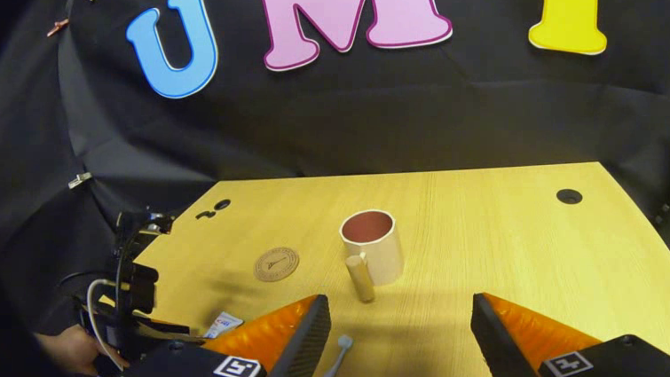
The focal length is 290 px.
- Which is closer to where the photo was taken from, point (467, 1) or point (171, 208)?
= point (467, 1)
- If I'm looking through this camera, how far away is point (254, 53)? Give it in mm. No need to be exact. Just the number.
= 504
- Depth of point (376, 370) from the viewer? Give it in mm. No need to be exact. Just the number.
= 270
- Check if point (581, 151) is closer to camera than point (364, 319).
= no
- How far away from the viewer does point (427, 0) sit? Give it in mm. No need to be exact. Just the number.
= 358
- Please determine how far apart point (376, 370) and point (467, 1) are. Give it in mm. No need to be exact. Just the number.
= 623
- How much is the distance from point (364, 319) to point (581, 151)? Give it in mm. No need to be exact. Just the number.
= 591
